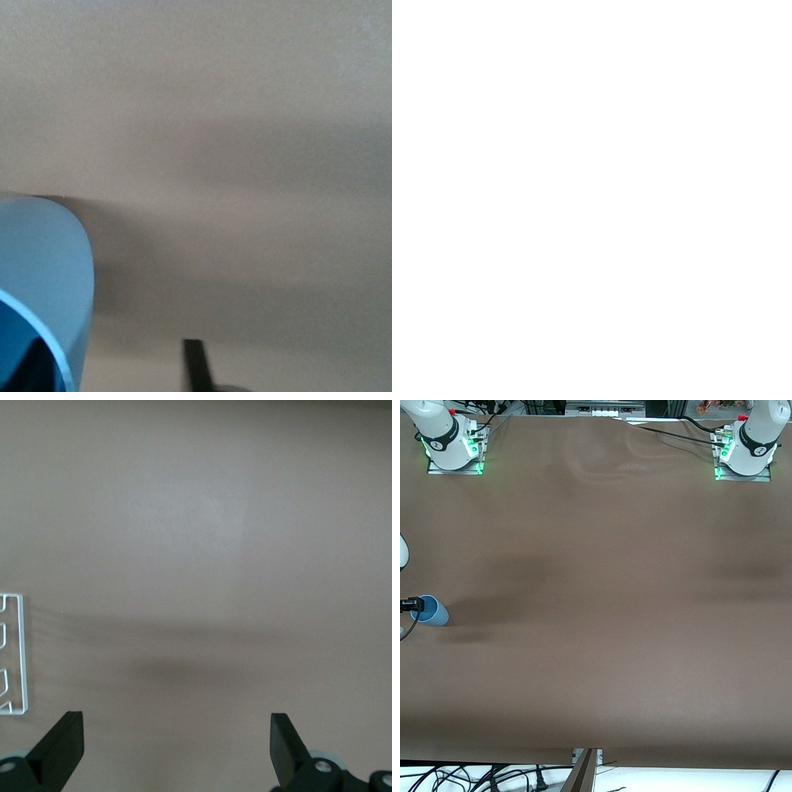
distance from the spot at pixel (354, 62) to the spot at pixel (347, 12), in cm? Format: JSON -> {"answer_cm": 2.1}
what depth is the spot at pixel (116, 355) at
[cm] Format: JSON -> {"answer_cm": 23.7}
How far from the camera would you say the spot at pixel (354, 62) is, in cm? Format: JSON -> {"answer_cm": 20.2}
